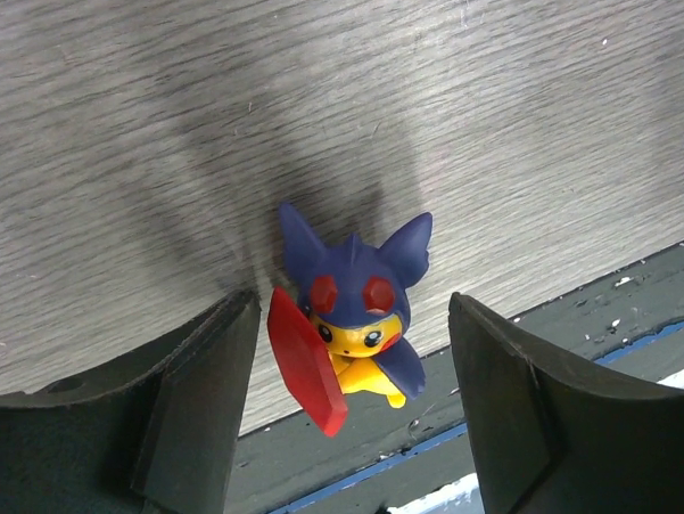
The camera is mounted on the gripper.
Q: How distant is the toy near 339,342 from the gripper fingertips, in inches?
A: roughly 0.9 in
